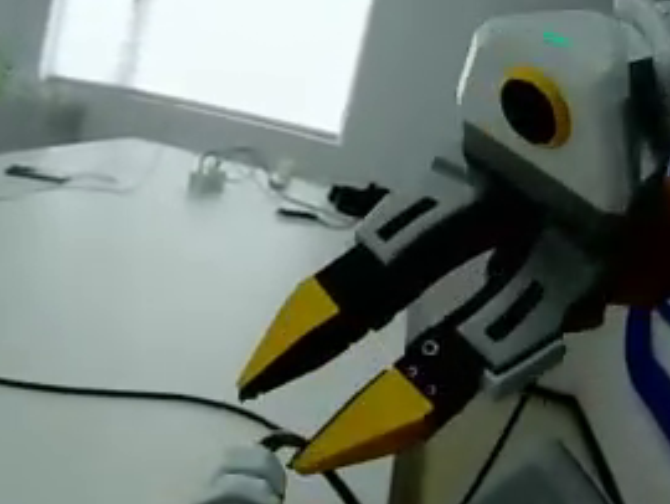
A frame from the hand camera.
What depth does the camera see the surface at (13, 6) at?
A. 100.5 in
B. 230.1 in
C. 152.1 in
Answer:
A
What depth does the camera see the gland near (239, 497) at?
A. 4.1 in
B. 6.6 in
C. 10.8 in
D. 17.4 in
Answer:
A
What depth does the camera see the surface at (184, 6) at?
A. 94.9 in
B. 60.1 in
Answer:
A
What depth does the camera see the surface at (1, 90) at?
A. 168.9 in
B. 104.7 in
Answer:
B
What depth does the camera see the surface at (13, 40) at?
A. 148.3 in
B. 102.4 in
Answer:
B
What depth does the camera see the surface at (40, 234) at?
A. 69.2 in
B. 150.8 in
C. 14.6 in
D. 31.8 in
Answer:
D
